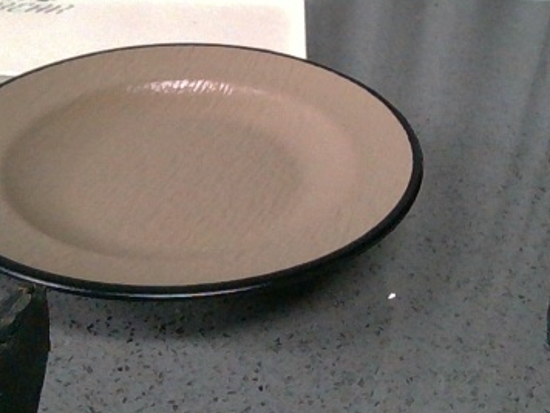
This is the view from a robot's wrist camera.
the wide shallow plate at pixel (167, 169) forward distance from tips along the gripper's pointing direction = 0.207 m
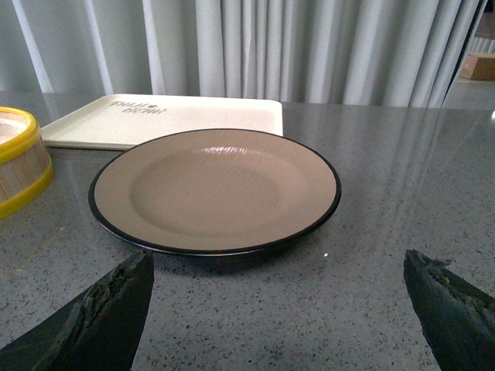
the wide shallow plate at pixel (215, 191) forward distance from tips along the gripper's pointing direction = 0.207 m
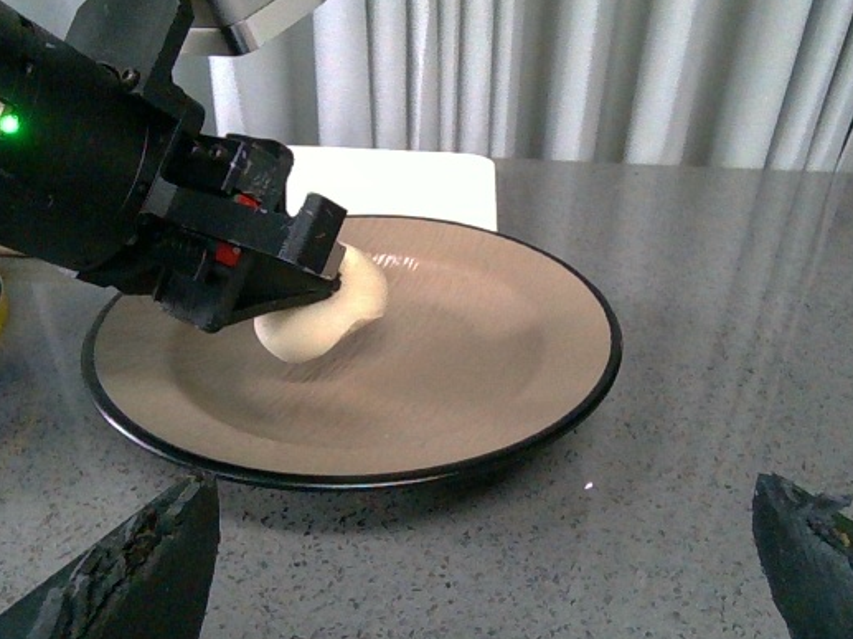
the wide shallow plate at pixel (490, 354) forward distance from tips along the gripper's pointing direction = 0.195 m
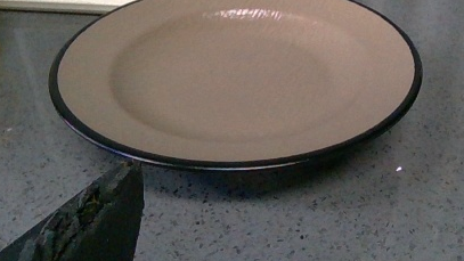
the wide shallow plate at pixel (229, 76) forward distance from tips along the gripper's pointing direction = 0.204 m
